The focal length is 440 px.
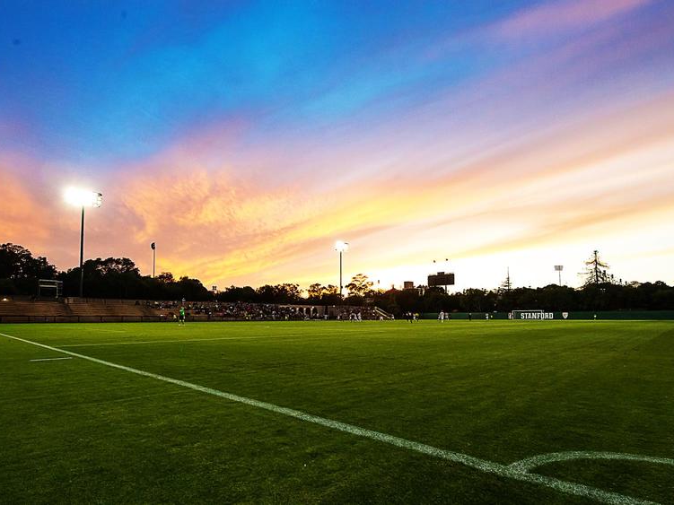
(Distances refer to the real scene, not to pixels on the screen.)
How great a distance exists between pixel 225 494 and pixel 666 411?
17.1ft

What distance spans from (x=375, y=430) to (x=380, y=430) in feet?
0.22

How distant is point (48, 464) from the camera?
11.5 feet

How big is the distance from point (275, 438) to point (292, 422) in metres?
0.59

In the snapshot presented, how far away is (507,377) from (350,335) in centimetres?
1420

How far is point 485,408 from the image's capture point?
5240 mm

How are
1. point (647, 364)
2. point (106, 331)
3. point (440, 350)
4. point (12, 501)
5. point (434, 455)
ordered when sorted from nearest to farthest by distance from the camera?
point (12, 501) < point (434, 455) < point (647, 364) < point (440, 350) < point (106, 331)

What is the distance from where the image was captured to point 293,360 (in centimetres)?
1060

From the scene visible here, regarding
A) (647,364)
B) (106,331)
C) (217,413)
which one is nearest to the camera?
(217,413)

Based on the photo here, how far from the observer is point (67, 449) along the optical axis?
384 cm

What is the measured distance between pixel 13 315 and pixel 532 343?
50.5 metres

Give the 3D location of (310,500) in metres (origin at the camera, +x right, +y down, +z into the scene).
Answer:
(-0.16, 1.55, 2.74)

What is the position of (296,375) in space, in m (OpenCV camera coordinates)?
(-0.73, 2.27, 8.08)

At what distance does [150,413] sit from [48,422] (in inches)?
38.9

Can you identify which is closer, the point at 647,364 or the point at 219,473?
the point at 219,473

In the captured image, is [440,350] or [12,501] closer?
[12,501]

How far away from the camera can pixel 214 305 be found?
243ft

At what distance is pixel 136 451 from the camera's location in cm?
375

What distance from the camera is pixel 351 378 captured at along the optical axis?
7591 mm

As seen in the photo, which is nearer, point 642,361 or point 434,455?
point 434,455

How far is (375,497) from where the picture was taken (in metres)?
2.78

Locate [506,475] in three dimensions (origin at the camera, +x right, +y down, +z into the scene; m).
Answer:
(1.23, 1.61, 3.11)

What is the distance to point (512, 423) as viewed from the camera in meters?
4.55
